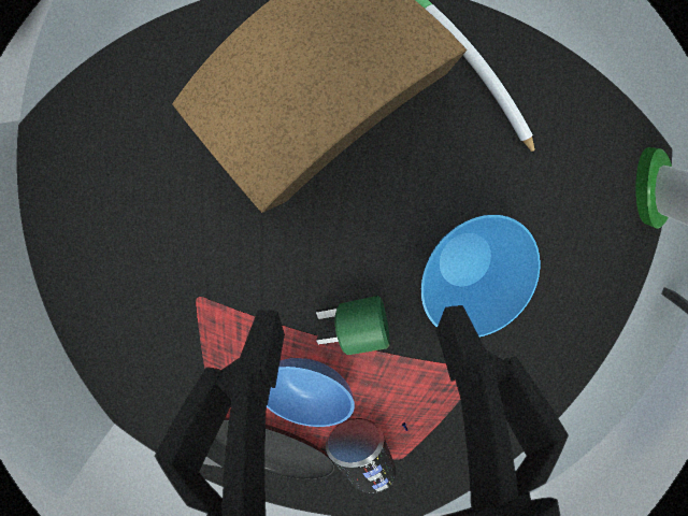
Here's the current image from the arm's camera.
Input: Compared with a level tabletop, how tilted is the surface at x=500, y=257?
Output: Approximately 59 degrees
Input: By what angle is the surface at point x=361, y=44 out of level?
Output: Approximately 0 degrees
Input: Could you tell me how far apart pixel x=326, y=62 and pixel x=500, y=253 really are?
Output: Approximately 16.5 cm
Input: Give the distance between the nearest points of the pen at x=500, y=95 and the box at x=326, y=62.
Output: Approximately 2.0 cm
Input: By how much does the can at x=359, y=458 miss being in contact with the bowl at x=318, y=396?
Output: Approximately 3.1 cm
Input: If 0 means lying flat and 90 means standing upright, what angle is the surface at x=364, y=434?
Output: Approximately 90 degrees
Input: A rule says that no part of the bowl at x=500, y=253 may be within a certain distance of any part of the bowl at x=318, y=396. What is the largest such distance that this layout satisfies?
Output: Approximately 9.3 cm
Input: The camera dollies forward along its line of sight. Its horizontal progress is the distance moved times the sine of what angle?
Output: Approximately 22 degrees
